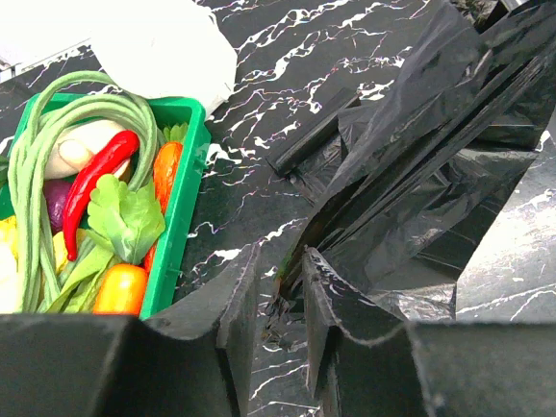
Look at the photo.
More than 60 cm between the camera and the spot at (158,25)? no
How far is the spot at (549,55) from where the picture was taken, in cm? 12.5
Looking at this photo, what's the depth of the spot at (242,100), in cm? 47.1
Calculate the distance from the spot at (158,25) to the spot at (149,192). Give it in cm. 17.9
